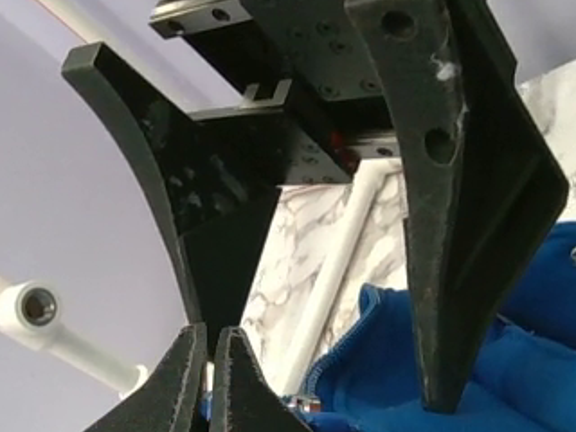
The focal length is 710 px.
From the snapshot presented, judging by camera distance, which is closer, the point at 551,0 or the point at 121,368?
the point at 121,368

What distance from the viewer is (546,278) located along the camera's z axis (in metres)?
0.31

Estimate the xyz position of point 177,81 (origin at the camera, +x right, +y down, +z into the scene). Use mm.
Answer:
(-141, -169, 900)

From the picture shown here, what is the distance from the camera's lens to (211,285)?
0.26m

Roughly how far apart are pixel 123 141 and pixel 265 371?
1.837ft

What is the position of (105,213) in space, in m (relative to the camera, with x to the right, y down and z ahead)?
(-0.239, -0.003, 0.911)

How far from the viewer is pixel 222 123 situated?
258 mm

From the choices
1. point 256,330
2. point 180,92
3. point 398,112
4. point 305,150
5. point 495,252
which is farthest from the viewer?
point 180,92

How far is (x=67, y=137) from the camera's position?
0.90 m

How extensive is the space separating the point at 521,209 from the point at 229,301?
11.2 cm

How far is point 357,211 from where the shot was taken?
31.97 inches

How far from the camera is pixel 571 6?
0.75 meters

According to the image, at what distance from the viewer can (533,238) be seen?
21.8cm

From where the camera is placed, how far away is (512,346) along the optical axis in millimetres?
243

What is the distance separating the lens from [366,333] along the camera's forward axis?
0.727ft

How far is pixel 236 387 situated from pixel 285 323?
0.69 meters

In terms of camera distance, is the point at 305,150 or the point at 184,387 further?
the point at 305,150

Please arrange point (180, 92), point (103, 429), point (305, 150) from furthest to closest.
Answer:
point (180, 92), point (305, 150), point (103, 429)

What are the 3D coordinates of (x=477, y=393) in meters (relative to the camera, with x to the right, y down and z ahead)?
(0.061, 0.058, 0.229)

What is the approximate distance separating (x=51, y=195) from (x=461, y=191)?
0.74 meters

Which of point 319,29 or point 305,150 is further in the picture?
point 305,150

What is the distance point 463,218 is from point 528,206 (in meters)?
0.03

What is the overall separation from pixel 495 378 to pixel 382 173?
23.92 inches
